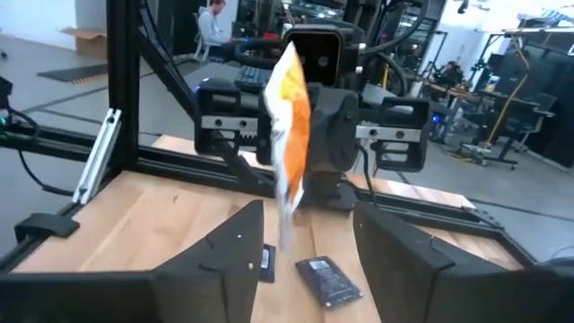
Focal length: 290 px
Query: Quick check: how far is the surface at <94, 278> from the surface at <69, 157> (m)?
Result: 0.575 m
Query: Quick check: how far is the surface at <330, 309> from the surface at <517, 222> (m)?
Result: 3.072 m
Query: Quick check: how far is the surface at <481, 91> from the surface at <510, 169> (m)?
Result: 1.188 m
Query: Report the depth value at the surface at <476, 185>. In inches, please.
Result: 126.7 in
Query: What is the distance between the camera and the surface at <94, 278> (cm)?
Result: 3.4 cm
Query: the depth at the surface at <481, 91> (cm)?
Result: 416.9 cm
